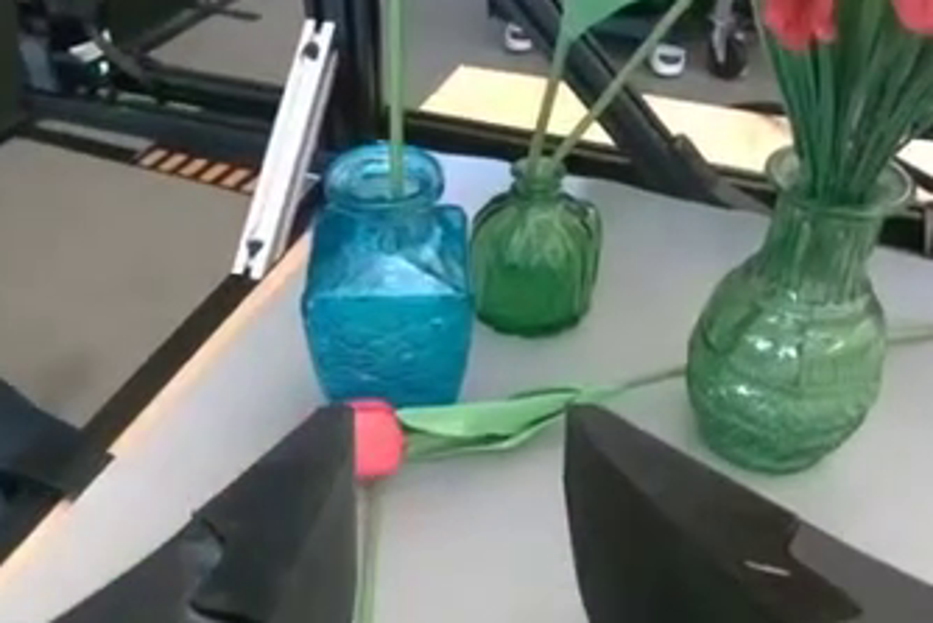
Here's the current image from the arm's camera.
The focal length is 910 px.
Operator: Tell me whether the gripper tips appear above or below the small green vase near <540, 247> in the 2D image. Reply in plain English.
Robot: The gripper tips appear below the small green vase near <540, 247> in the 2D image.
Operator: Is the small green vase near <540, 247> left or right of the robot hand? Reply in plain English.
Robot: To center on the small green vase near <540, 247>, the arm must translate right.
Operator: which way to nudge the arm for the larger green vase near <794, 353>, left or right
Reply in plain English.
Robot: Horizontally, the larger green vase near <794, 353> is offset from the gripper to the right.
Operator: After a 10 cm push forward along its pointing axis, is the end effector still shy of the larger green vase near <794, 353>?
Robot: Yes
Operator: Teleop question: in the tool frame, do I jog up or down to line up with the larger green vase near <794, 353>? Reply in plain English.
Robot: In the gripper's frame, the vertical direction toward the larger green vase near <794, 353> is down.
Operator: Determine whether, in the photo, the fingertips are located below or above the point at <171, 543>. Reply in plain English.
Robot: The fingertips appear above the point at <171, 543> in the photo.
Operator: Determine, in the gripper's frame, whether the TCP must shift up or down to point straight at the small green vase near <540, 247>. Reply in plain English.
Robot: For pointing at the small green vase near <540, 247>, the required vertical shift in the tool frame is down.
